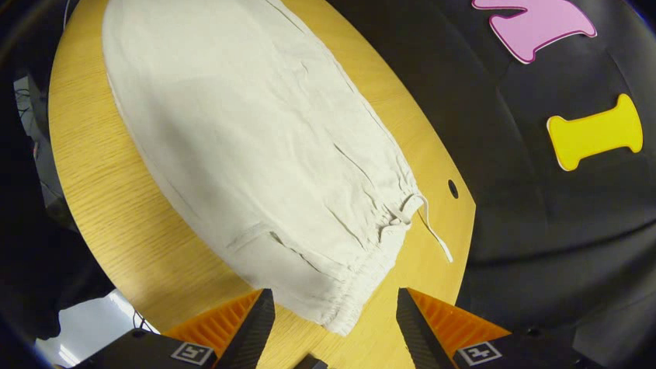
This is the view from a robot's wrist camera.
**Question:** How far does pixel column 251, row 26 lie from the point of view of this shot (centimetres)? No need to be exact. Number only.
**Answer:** 29

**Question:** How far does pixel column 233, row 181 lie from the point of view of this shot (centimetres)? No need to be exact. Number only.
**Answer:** 21

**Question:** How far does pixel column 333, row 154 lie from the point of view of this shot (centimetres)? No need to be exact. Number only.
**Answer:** 30

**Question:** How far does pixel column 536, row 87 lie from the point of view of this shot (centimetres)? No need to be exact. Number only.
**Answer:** 39

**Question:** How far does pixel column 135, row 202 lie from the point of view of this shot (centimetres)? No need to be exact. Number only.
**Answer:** 15

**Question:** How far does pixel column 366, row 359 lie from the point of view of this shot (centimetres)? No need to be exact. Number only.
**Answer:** 22

